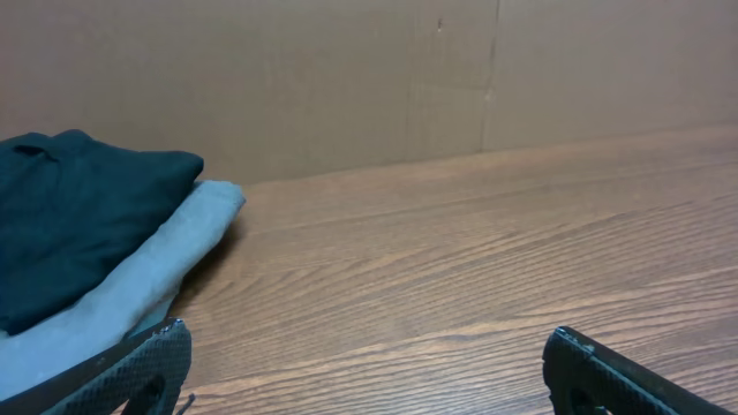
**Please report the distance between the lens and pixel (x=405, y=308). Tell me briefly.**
Roughly 0.348 m.

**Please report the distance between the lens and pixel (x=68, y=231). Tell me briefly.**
Roughly 0.310 m.

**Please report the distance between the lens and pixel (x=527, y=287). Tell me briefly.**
Roughly 0.366 m.

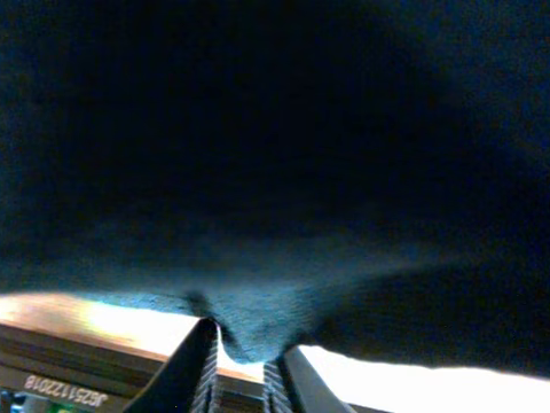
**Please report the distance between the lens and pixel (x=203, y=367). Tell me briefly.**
Roughly 0.072 m.

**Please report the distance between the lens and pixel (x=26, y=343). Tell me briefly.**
Roughly 0.183 m.

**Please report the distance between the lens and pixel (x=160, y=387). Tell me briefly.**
Roughly 0.060 m.

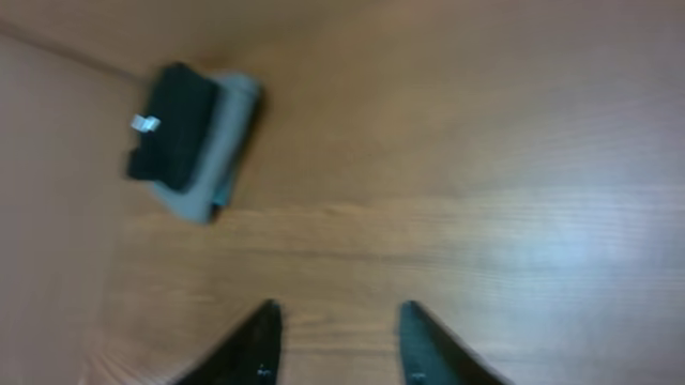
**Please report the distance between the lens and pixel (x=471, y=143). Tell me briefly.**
Roughly 0.437 m.

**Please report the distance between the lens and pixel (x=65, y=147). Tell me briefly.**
Roughly 0.843 m.

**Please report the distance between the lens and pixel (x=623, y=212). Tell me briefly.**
Roughly 0.332 m.

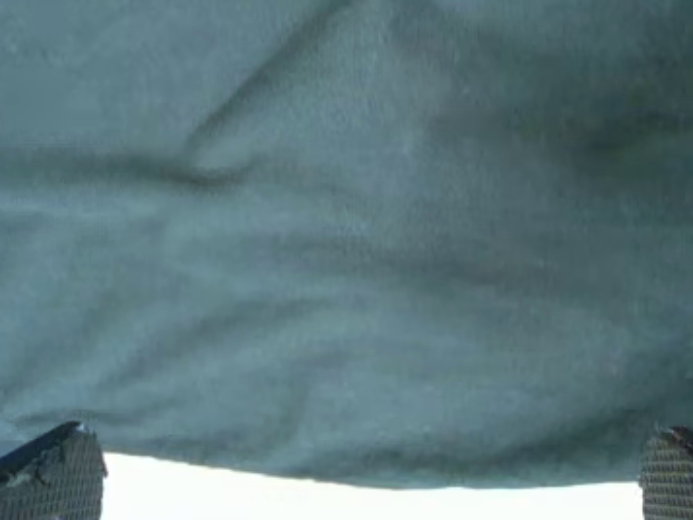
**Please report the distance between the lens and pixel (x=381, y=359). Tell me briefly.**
Roughly 0.288 m.

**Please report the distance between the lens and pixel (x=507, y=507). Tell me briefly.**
Roughly 0.305 m.

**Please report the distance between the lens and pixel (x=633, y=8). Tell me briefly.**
Roughly 0.186 m.

